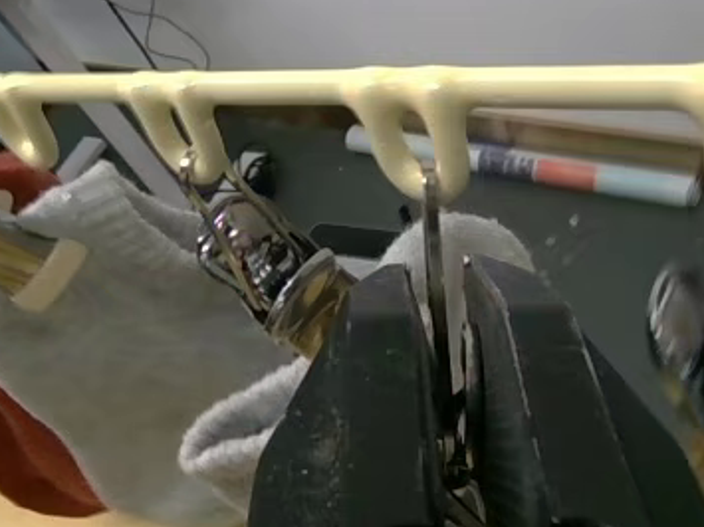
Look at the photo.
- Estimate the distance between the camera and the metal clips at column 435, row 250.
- I'd say 9.6cm.
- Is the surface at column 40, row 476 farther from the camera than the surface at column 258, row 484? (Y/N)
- Y
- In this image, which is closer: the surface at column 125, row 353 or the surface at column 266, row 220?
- I'd say the surface at column 266, row 220.
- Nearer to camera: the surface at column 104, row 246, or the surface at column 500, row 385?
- It looks like the surface at column 500, row 385 is nearer.
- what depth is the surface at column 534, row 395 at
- Roughly 6.9cm.
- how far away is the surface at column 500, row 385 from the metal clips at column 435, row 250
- About 2.5cm, straight-line.
